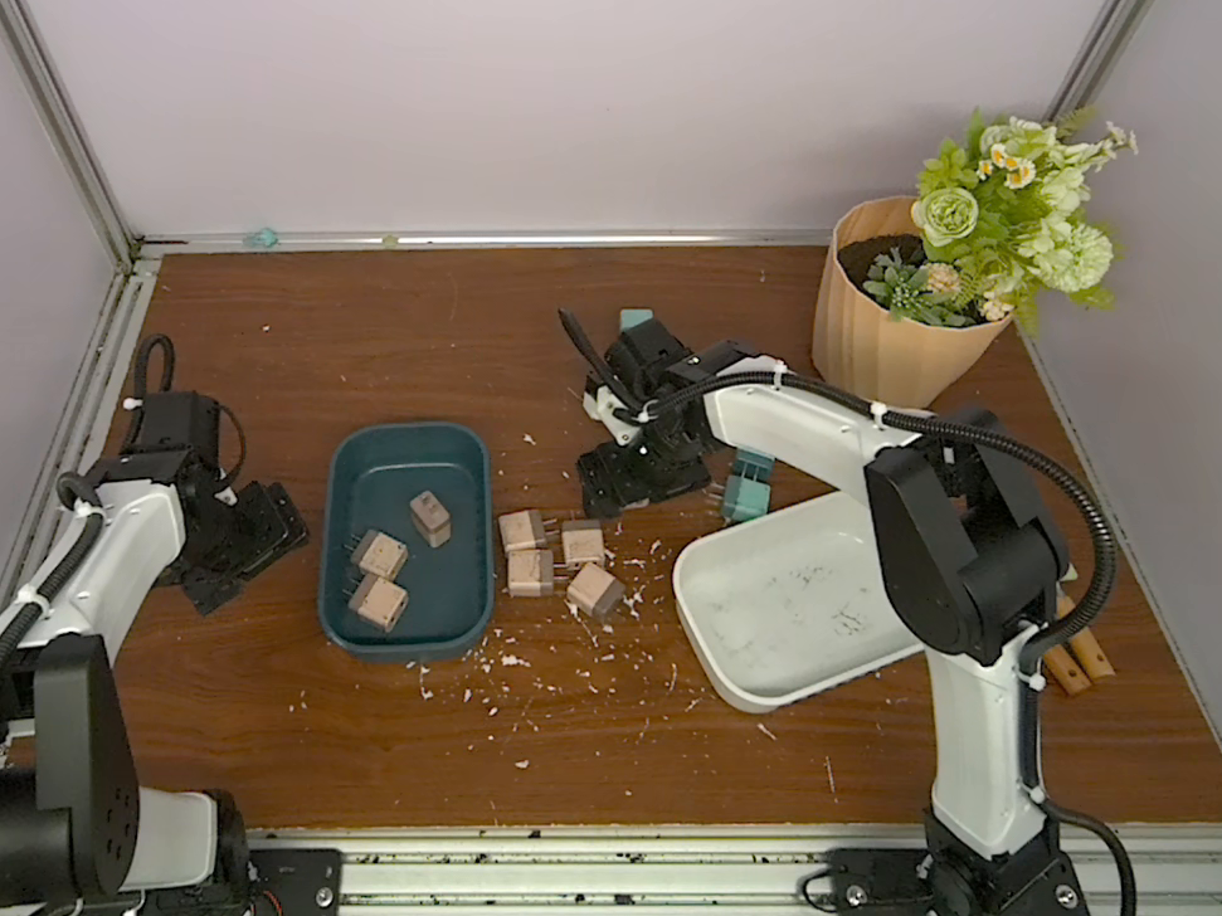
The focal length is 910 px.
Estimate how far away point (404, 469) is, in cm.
100.5
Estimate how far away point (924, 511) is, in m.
0.533
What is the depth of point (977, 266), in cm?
85.4
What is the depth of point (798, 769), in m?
0.812
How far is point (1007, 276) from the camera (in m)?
0.852
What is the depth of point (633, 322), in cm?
82.6
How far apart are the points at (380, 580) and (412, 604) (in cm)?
4.0
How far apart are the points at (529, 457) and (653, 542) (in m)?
0.167
